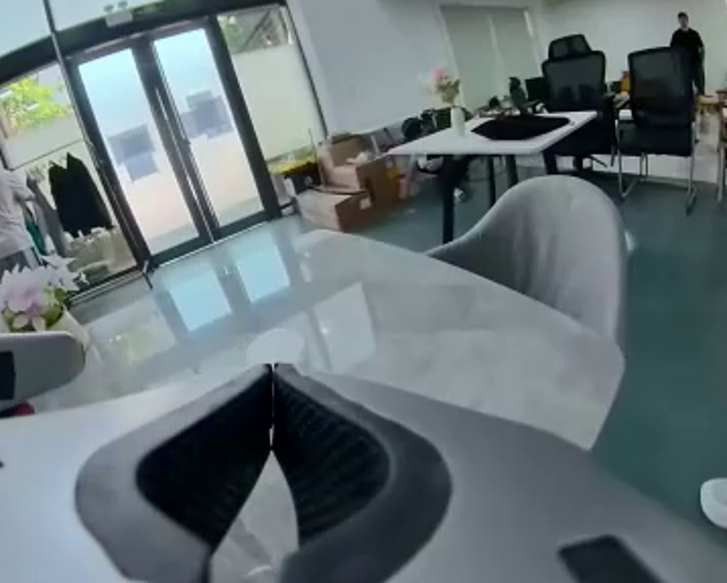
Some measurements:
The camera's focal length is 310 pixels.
(1) From the spot at (394, 47), how far is the spot at (279, 321)? In m, please.
Solution: 4.07 metres
(2) quick check: the spot at (120, 185) or the spot at (455, 19) closer to cam?
Solution: the spot at (120, 185)
(3) I'm wondering how far the spot at (405, 244) is from the spot at (455, 19). In m, please.
Solution: 4.04 metres
